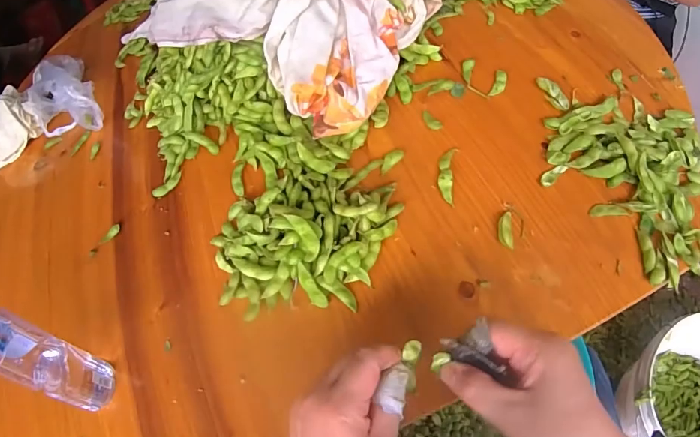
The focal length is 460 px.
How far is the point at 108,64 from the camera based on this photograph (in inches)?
30.90

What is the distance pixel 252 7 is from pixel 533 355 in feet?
1.543

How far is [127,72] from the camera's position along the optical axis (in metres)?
0.740

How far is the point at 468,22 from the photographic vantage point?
0.602 metres

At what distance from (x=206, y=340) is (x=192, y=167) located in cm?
23.0

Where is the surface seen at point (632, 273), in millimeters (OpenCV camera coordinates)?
(261, 49, 369)

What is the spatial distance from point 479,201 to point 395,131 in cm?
13.1

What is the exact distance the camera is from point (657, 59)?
50.9 cm

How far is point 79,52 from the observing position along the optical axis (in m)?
0.890

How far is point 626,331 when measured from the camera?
1072 mm

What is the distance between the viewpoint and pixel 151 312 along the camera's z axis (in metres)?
0.456

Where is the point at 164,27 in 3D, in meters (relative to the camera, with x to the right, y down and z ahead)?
(-0.265, -0.264, 0.564)

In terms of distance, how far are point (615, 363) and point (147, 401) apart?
1095 mm

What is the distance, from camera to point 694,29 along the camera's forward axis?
84.9 centimetres

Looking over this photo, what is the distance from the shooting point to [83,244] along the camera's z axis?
1.769ft

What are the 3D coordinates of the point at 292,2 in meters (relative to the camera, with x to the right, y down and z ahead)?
(-0.070, -0.235, 0.463)
